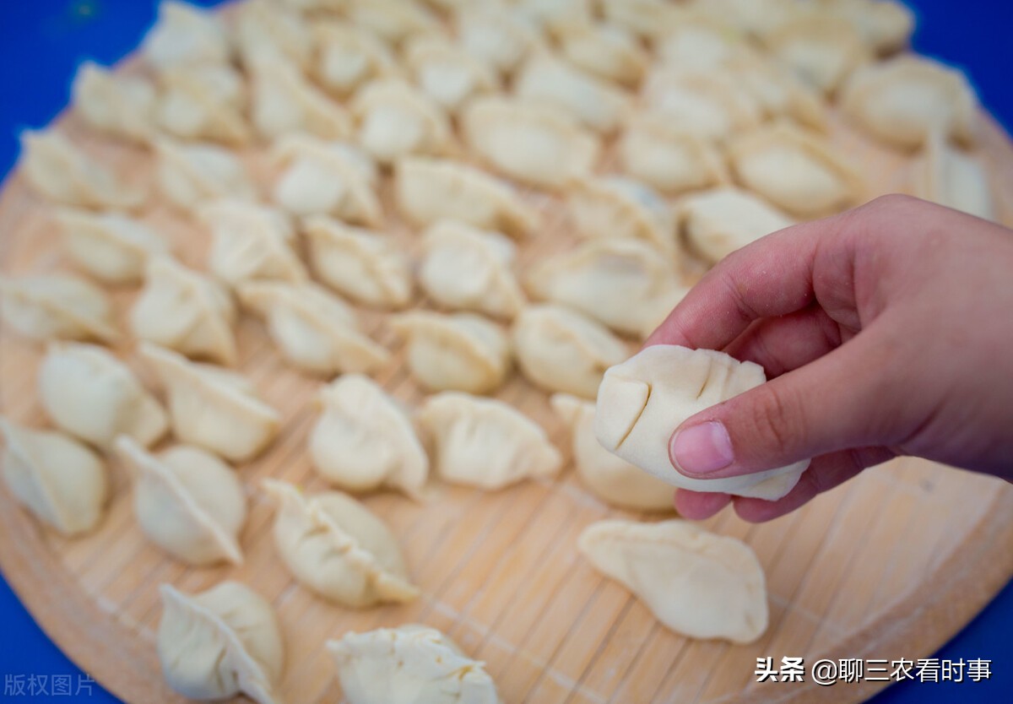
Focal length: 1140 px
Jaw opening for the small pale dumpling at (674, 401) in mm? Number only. 37
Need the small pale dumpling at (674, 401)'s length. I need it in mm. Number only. 60
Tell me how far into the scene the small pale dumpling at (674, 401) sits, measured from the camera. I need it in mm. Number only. 309
